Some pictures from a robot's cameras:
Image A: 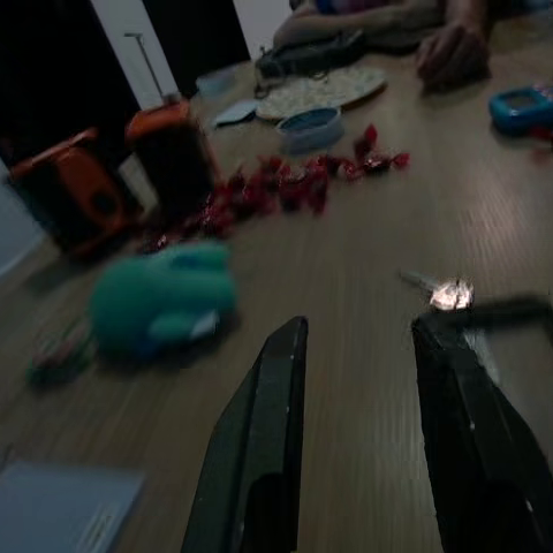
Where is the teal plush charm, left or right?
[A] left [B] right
A

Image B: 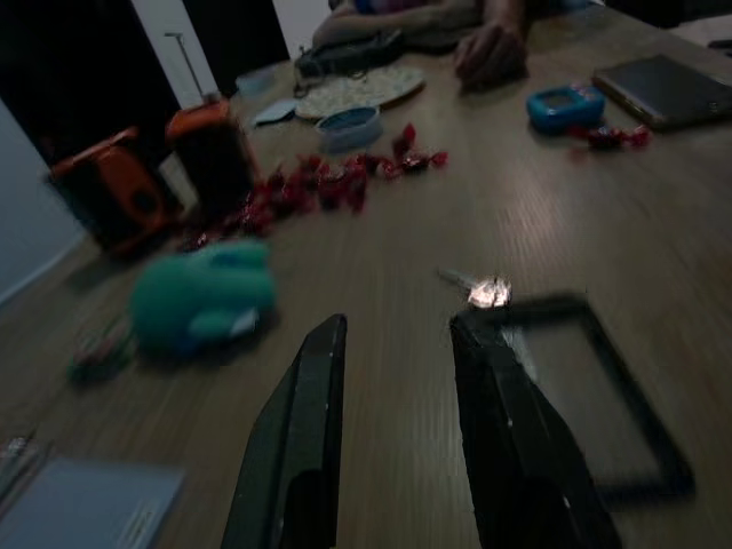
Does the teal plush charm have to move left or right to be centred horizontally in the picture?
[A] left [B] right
B

